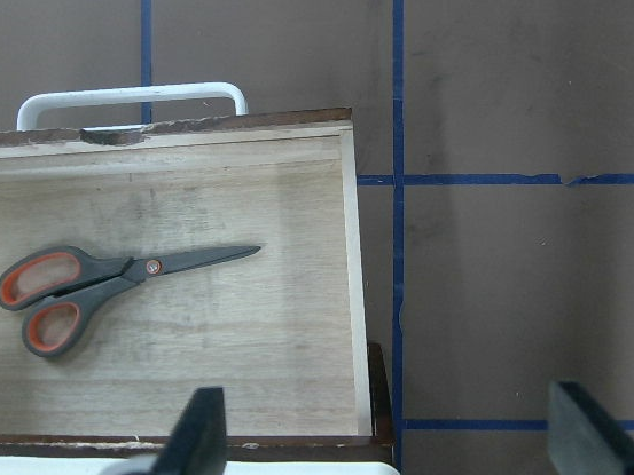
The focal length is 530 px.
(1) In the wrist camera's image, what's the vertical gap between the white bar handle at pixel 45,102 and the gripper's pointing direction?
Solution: 10.6 cm up
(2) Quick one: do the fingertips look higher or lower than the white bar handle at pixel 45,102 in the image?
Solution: Lower
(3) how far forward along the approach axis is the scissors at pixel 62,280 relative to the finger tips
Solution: Around 23.0 cm
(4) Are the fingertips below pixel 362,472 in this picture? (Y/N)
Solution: N
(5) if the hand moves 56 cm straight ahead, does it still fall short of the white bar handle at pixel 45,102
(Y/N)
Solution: N
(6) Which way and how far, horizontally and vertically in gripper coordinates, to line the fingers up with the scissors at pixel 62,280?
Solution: 22.3 cm to the left, 2.5 cm down
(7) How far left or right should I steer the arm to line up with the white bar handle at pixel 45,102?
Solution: 22.8 cm to the left
